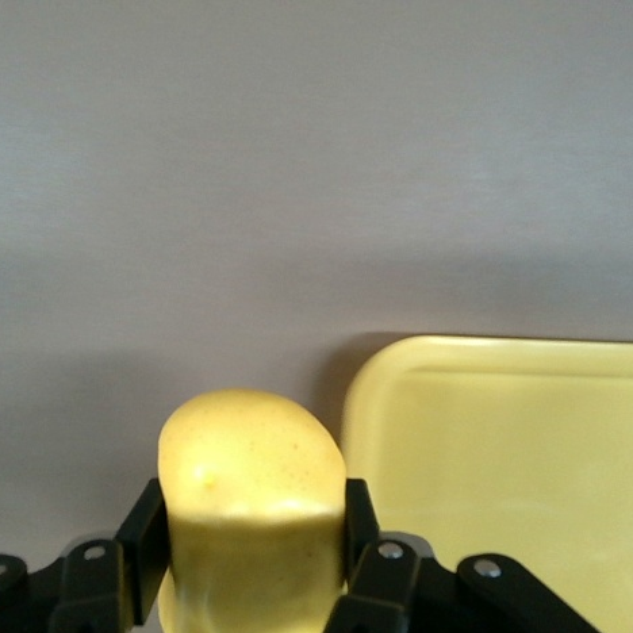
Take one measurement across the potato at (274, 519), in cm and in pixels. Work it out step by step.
Actual size ≈ 4.5 cm
Edges: (168, 518), (343, 521)
Size in pixels = √((343 - 168)² + (521 - 518)²) = 175 px
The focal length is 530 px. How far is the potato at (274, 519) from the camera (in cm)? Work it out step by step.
Depth = focal length · actual size / size in pixels = 530 · 4.5 / 175 = 13.6 cm
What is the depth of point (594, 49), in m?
0.238
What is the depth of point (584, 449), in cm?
24.5
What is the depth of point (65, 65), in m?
0.225
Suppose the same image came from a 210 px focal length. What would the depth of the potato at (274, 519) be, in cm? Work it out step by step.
Depth = focal length · actual size / size in pixels = 210 · 4.5 / 175 = 5.4 cm
